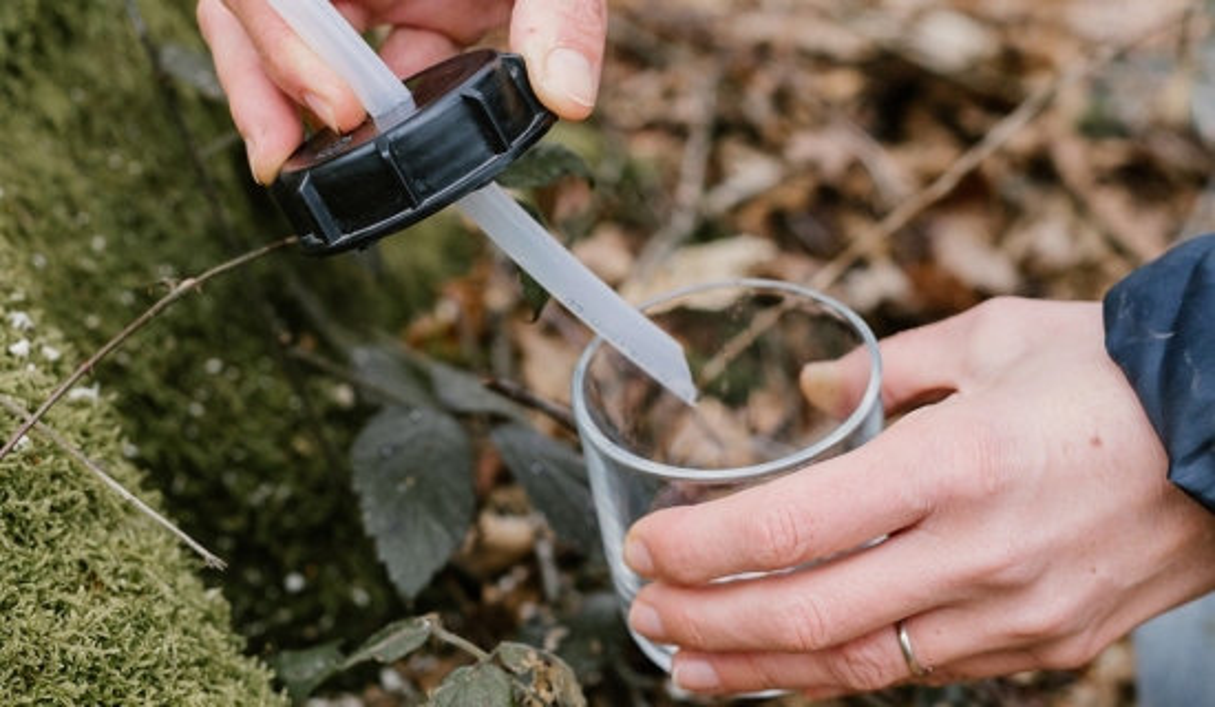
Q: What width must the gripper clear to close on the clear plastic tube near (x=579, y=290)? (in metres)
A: It measures about 0.009 m.
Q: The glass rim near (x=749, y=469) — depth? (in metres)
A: Somewhere near 0.347 m.
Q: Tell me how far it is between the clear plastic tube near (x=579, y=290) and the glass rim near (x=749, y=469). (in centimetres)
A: They're about 5.3 cm apart.
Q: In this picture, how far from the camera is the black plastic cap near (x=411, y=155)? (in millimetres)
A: Roughly 314 mm.
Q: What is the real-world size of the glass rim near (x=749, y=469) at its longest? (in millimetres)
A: My estimate is 65 mm.
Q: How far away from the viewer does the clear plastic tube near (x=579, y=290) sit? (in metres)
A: Maybe 0.361 m.
